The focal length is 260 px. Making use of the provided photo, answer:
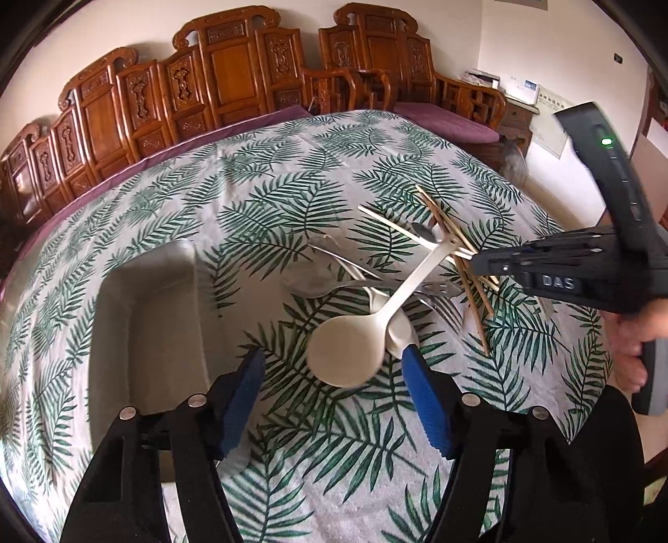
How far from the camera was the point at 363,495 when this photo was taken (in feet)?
0.433

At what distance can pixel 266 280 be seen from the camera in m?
0.250

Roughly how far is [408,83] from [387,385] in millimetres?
1593

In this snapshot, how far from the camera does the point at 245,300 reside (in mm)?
235

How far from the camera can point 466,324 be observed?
0.698ft

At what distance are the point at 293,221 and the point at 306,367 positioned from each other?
0.598 ft

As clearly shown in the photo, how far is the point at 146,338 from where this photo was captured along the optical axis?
0.203 meters

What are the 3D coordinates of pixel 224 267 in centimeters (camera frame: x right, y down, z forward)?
(-11.9, -1.8, 26.2)

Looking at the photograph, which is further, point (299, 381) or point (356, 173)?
point (356, 173)

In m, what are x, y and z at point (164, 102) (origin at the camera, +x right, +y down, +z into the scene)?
(-0.786, -0.843, 0.770)

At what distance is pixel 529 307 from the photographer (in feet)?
0.723

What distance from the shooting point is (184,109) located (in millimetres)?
835

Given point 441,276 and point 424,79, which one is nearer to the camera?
point 441,276

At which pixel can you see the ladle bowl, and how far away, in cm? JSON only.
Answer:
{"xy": [348, 353], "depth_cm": 18.2}

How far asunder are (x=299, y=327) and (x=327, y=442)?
99mm

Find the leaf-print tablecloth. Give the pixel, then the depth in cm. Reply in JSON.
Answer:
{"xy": [259, 200], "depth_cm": 33.7}

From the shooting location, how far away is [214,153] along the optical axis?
47.4cm

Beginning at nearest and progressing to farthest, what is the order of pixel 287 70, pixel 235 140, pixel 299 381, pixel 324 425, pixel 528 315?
pixel 324 425 < pixel 299 381 < pixel 528 315 < pixel 235 140 < pixel 287 70

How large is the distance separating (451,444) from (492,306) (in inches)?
8.11
